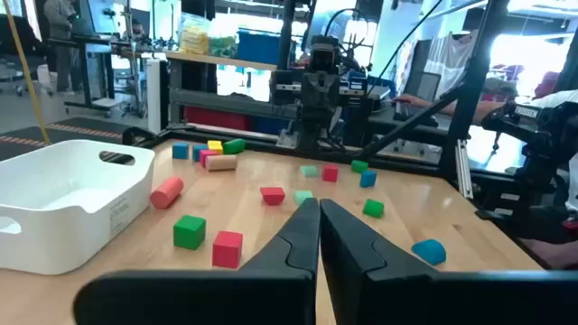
Input: To slide the red cylinder at (166, 191) away from the centre of the photo, which side of it should you push on, right or left?
Output: right
Input: To slide the red cylinder at (166, 191) away from the centre of the photo, which side of it should I push, right or left?
Output: right
Input: Reading the image from its top edge downward, does the red cylinder at (166, 191) come after the red cube at (228, 248)?
Output: no
Input: Looking at a transparency of this image from its reverse side, is the green cube at (188, 231) to the right or left?
Output: right
